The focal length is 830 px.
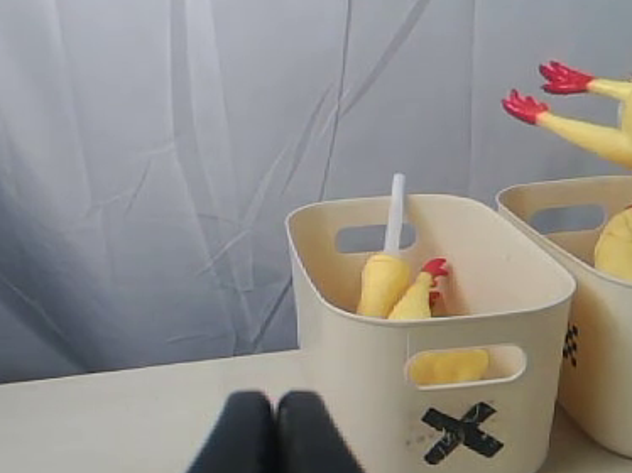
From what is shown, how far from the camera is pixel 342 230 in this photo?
2.562 ft

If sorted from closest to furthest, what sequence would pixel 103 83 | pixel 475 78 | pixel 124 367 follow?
pixel 103 83 → pixel 475 78 → pixel 124 367

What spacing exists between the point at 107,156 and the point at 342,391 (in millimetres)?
411

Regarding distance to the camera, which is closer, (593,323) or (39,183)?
(593,323)

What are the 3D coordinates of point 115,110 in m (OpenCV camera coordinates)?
(-0.202, -0.127, 0.829)

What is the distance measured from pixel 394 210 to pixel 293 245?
136mm

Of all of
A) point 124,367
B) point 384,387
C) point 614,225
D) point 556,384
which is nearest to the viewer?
point 384,387

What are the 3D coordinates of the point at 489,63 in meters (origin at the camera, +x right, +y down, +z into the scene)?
(0.179, -0.180, 0.877)

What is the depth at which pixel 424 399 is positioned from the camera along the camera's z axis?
0.547 meters

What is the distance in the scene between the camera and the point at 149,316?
36.87 inches

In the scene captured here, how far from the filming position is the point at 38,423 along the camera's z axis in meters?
0.681

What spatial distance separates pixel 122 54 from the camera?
2.645 ft

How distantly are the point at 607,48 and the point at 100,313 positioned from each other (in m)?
0.624

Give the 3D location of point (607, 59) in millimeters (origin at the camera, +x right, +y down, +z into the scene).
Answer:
(308, -187, 906)

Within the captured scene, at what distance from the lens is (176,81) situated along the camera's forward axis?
32.33 inches

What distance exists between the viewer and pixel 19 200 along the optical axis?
2.888ft

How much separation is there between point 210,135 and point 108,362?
32.3cm

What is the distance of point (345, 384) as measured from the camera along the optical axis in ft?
1.842

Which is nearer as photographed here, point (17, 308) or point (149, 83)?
point (149, 83)

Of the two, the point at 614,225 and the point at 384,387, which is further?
the point at 614,225

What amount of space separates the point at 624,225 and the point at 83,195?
20.73 inches

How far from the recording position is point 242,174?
0.869 metres

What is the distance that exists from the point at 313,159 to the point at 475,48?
20.1 centimetres
